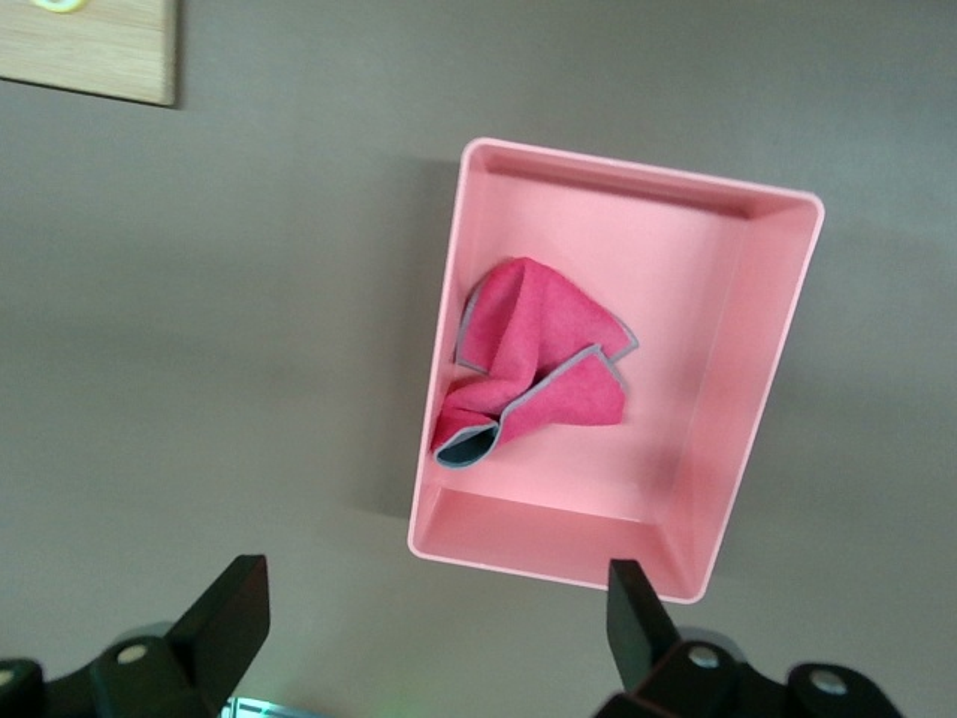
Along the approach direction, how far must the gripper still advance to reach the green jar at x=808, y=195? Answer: This photo doesn't show any green jar.
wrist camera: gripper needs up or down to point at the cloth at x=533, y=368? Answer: up
